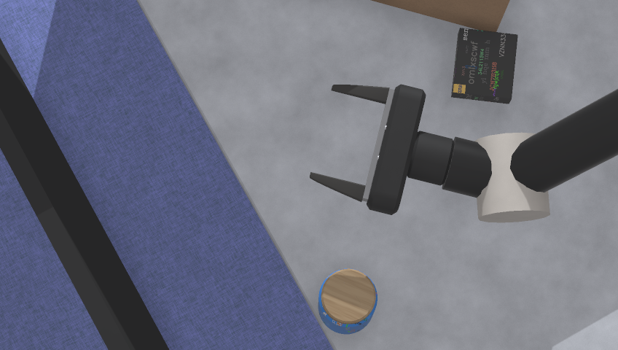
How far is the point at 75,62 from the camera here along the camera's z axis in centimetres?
258.5

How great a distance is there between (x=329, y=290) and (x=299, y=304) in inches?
32.99

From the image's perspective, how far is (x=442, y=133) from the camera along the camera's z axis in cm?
182.3

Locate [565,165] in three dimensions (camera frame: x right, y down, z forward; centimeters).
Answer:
(26.6, -1.0, 157.9)

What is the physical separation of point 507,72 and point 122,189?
92.6 centimetres

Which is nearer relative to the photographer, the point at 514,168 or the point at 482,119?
the point at 514,168

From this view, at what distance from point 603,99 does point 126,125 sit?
1185 millimetres

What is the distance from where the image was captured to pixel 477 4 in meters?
1.756

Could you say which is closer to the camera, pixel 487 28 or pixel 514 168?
pixel 514 168

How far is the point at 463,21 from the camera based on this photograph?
183.3cm

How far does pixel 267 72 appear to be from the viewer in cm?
183.7

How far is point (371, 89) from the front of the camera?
1665 millimetres

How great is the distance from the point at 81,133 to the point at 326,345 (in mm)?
545

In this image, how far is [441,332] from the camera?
1777mm

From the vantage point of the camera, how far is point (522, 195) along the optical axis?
161.5 centimetres

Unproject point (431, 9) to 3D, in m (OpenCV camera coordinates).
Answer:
(0.147, -0.198, 1.824)

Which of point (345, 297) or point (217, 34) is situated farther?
point (217, 34)
